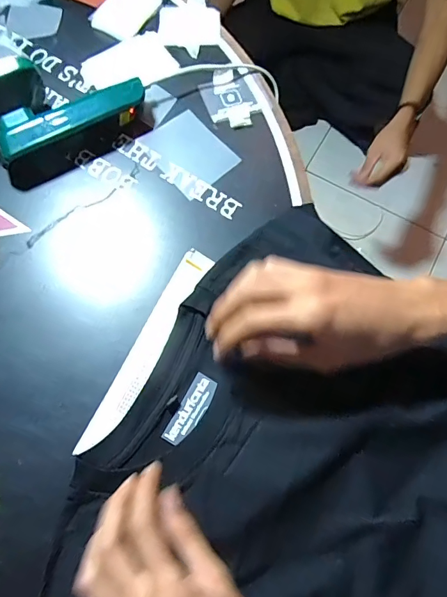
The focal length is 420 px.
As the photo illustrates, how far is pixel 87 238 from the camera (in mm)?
427

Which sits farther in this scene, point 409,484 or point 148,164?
point 148,164

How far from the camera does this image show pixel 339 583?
0.33m

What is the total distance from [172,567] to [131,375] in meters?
0.16

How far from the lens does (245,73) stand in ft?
1.69

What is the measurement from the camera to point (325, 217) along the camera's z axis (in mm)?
1079

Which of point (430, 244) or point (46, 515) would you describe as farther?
point (430, 244)

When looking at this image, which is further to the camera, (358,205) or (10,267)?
(358,205)

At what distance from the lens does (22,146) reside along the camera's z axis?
1.366 feet

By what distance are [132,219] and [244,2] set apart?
1.06 m

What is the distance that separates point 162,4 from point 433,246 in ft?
2.76

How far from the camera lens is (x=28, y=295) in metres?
0.40

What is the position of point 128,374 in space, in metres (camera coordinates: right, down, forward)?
(-0.087, 0.070, 0.380)

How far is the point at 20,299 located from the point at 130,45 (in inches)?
13.03

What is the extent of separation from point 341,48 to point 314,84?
13.0 cm

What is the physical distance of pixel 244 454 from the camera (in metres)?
0.36

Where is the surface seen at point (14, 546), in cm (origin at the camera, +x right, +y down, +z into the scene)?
(-17.2, 20.4, 33.4)

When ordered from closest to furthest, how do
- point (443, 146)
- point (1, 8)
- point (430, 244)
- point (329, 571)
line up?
point (329, 571) < point (1, 8) < point (430, 244) < point (443, 146)

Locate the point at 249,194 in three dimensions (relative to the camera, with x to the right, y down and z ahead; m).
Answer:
(0.028, -0.111, 0.461)

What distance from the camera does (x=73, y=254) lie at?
0.42m

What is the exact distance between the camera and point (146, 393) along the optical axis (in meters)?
0.37

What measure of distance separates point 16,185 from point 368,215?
2.841ft

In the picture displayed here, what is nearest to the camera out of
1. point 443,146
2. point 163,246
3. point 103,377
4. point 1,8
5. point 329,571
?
point 329,571
